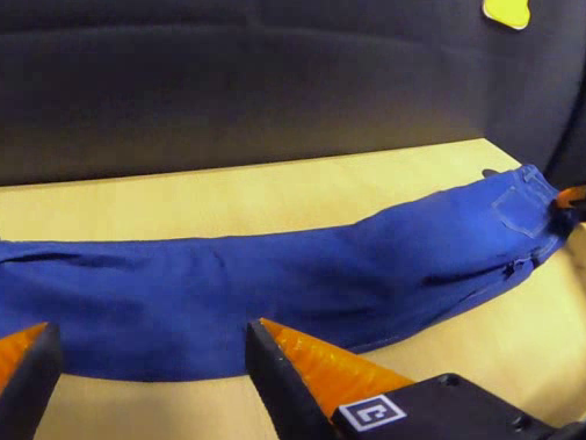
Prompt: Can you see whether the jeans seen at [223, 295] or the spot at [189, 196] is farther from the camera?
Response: The spot at [189, 196]

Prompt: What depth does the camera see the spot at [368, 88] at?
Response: About 48.6 cm

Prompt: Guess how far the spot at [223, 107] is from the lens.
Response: About 43.2 cm

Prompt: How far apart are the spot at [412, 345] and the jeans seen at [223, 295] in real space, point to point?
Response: About 21.1 cm

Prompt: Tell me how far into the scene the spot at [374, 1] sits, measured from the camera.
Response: About 36.3 cm

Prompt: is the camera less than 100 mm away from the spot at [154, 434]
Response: Nope

